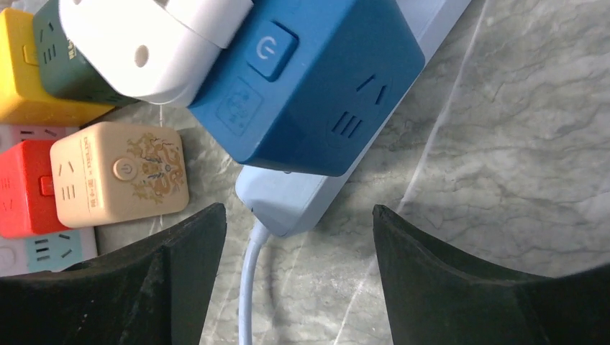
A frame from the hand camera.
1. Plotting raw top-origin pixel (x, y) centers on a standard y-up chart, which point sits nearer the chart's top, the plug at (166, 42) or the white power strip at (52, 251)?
the white power strip
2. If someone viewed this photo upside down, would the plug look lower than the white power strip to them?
yes
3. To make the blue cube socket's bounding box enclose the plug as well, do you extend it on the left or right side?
left
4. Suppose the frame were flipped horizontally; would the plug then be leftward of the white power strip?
yes
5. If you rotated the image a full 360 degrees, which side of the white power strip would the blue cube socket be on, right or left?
right
